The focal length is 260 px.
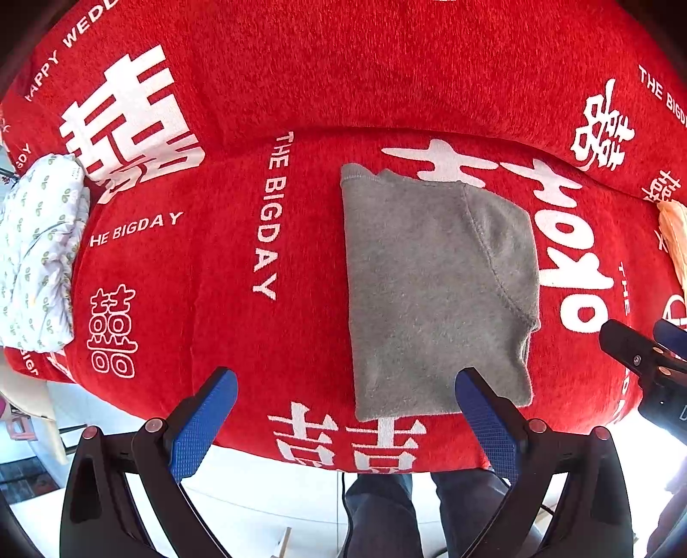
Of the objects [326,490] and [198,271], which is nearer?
[198,271]

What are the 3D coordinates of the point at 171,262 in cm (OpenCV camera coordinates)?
(-29.7, -4.9, 38.1)

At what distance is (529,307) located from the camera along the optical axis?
0.245 meters

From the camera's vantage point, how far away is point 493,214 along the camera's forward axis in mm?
277

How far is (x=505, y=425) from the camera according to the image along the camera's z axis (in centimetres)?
6.8

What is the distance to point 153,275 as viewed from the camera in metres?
0.373

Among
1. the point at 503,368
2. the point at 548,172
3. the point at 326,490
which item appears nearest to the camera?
the point at 503,368

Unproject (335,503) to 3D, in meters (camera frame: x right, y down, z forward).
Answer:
(-0.042, 0.878, 0.833)

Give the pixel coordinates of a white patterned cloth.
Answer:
(39, 253)

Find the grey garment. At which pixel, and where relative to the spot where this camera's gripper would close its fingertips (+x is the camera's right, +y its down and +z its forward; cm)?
[434, 292], offset (9.2, -3.3, 13.3)

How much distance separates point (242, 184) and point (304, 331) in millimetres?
272

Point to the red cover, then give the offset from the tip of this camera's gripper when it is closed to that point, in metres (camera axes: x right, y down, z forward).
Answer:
[206,275], offset (-0.218, -0.060, 0.245)

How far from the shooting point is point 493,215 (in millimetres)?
277

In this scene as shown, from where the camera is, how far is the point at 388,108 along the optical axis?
31.6 cm

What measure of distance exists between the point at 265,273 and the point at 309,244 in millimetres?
71

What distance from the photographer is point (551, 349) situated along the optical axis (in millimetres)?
277

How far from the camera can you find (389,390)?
260 mm

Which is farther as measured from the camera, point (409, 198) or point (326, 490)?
point (326, 490)

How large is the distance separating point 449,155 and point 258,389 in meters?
0.447

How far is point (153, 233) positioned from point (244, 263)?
22.8cm
